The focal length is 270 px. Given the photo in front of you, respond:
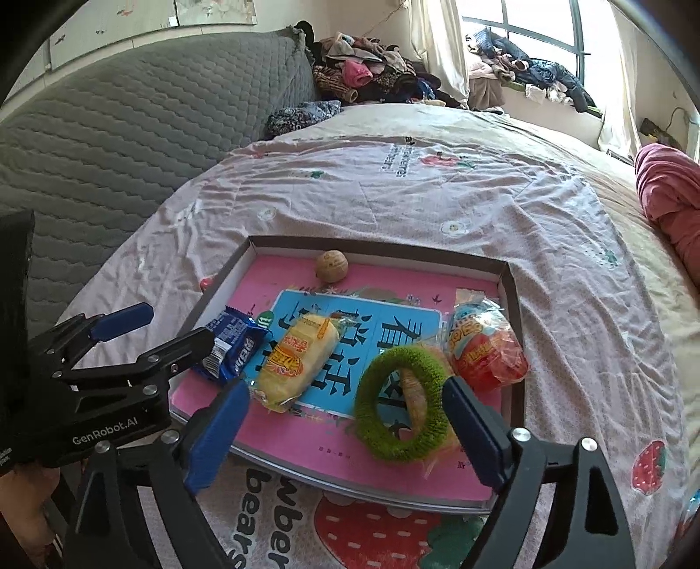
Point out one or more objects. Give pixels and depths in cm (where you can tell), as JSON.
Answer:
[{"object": "crinkly red-and-blue snack bag", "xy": [486, 348], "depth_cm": 16.4}, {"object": "fuzzy green ring", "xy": [400, 403]}]

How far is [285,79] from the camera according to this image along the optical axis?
0.890 meters

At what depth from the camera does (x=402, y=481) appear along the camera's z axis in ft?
0.517

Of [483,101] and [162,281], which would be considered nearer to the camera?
[162,281]

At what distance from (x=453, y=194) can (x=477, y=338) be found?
284 millimetres

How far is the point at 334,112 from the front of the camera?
39.74 inches

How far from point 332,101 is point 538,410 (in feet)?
4.626

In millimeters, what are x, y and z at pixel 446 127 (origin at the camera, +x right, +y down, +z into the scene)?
(340, -618, 733)

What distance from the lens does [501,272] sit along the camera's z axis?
0.804 ft

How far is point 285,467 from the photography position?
172 mm

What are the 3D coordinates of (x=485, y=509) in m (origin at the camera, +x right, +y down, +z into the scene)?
(0.086, 0.127, 0.115)

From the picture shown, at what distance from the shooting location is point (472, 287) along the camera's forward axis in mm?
257

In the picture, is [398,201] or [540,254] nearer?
[540,254]

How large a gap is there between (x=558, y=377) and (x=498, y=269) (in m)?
0.126

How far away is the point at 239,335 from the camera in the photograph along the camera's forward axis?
0.228 metres

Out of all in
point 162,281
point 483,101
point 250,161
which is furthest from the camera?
point 483,101

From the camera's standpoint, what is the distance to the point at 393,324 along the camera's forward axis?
9.65 inches

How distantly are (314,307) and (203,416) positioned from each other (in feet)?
0.643
